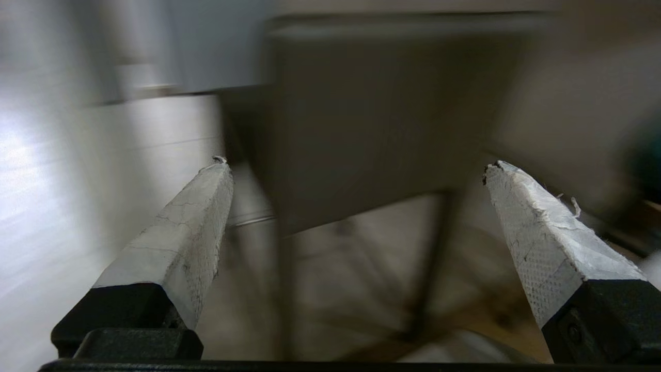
the spot at pixel (379, 266)-the spot at pixel (390, 52) closer to camera ... the spot at pixel (390, 52)
which farther the spot at pixel (390, 166) or the spot at pixel (374, 50) ... the spot at pixel (390, 166)
farther one between the spot at pixel (402, 134) and the spot at pixel (27, 349) ... the spot at pixel (27, 349)
viewer distance to the spot at pixel (467, 308) ... 977 millimeters
the spot at pixel (27, 349) distance from the spot at pixel (374, 50) ... 1038 millimeters
